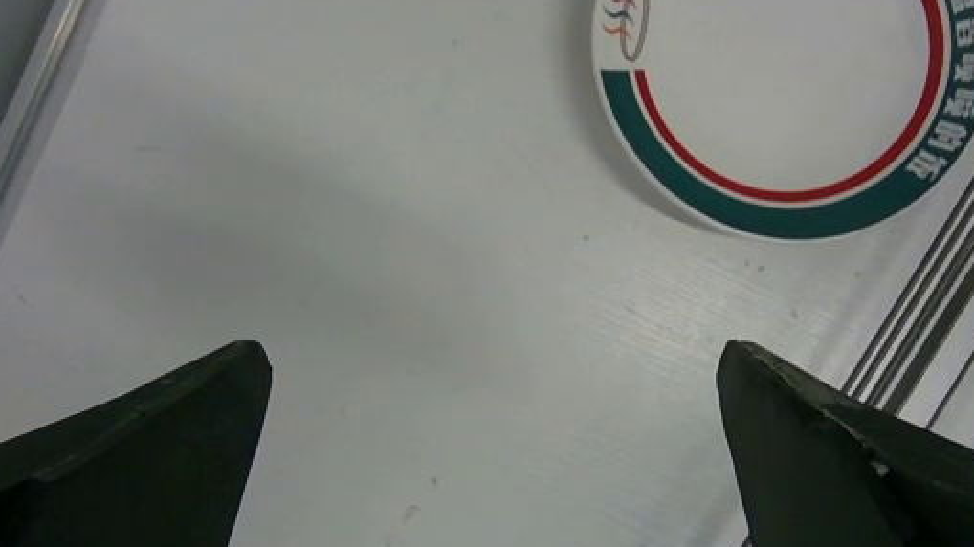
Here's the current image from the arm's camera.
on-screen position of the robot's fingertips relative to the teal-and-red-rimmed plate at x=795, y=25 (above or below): Below.
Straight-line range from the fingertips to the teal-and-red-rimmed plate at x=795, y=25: 12.2 in.
